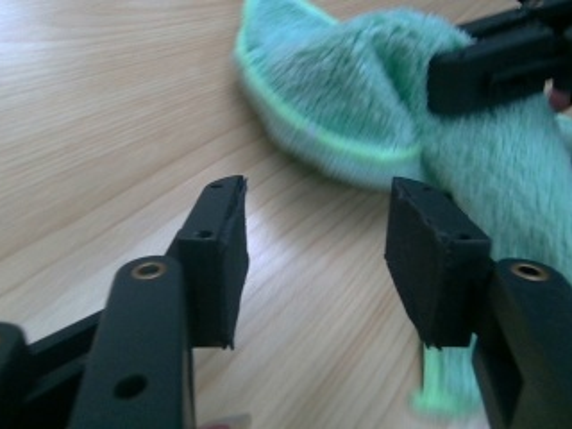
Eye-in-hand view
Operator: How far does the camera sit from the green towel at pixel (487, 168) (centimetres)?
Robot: Approx. 14.7 centimetres.
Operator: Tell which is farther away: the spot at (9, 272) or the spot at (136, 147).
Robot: The spot at (136, 147).
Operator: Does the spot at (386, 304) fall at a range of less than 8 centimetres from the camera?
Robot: No.
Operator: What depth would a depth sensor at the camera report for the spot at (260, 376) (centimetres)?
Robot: Approx. 12.6 centimetres.
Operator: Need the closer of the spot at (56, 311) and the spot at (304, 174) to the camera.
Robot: The spot at (56, 311).
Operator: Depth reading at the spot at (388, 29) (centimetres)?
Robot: Approx. 14.2 centimetres.
